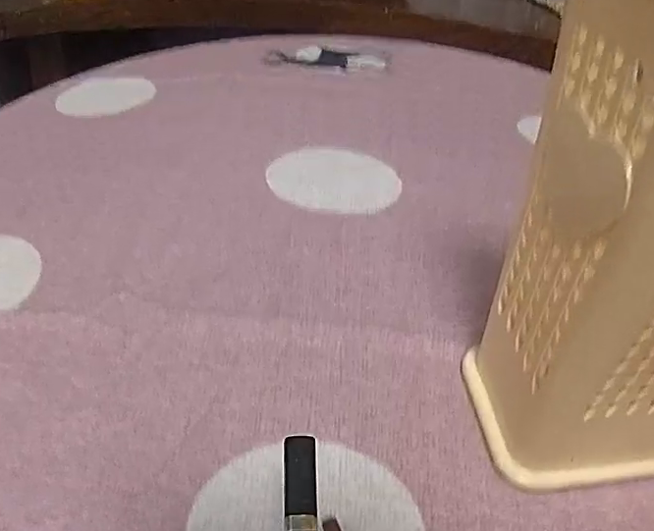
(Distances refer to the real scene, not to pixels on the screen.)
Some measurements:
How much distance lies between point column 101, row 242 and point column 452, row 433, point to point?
About 17.5 cm
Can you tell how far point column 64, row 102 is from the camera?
About 39.2 cm
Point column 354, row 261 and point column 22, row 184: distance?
About 18.9 cm
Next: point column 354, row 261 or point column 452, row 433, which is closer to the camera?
Point column 452, row 433
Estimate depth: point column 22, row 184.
About 30.5 cm
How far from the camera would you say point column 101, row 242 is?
About 26.4 cm
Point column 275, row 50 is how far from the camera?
About 49.3 cm
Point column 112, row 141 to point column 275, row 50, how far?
About 20.2 cm
